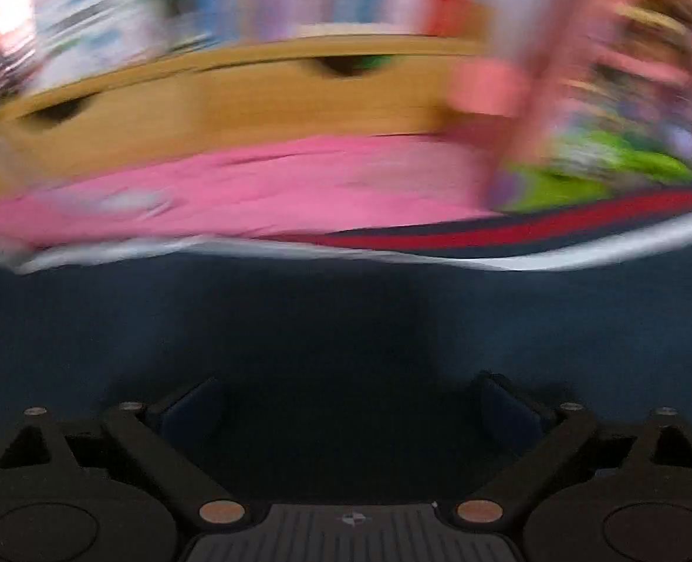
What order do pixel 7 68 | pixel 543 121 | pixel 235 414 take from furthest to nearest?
pixel 7 68
pixel 543 121
pixel 235 414

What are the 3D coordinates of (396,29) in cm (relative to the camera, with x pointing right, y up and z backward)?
(4.2, 21.5, -33.2)

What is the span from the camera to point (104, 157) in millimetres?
293

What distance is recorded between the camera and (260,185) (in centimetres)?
27.0

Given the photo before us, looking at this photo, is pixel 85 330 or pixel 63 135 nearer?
pixel 85 330

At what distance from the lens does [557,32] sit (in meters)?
0.195

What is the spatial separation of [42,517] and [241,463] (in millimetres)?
74

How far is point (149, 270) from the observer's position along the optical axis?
179 millimetres

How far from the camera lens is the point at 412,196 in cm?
25.8

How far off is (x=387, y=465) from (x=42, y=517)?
9.1 centimetres

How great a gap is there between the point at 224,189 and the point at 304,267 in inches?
4.64

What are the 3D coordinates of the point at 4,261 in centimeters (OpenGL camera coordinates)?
(-18.1, 1.0, -18.2)

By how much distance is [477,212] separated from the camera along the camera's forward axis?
243 mm

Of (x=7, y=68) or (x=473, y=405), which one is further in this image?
(x=7, y=68)

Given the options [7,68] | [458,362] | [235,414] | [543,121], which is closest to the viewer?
[235,414]

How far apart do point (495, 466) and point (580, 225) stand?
0.139m

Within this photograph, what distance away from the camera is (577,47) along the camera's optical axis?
17.6cm

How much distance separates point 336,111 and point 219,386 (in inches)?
10.02

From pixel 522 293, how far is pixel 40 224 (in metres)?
0.288

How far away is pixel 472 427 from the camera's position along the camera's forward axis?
122 mm

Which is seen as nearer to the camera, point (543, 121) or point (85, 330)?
point (85, 330)

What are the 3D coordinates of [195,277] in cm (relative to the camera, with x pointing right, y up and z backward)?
(-6.2, 0.2, -17.5)

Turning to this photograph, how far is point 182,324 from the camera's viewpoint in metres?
0.156
